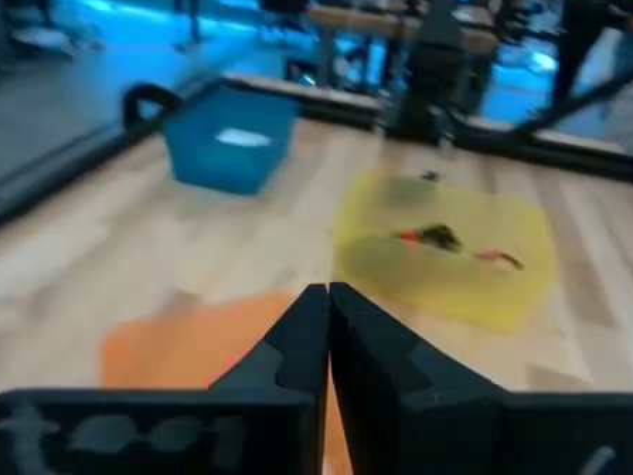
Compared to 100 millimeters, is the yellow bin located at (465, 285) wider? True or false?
true
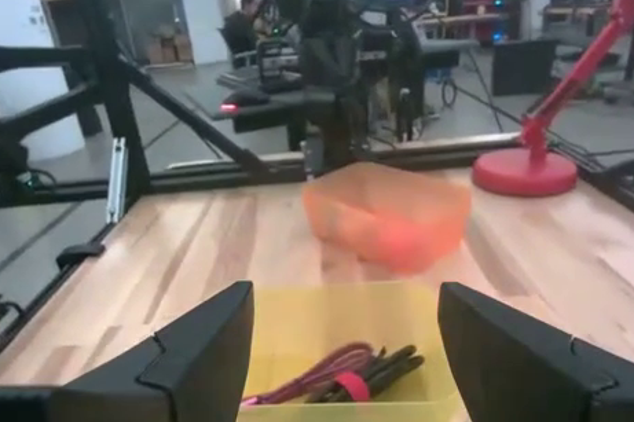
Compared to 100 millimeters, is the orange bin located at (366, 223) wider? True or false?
true
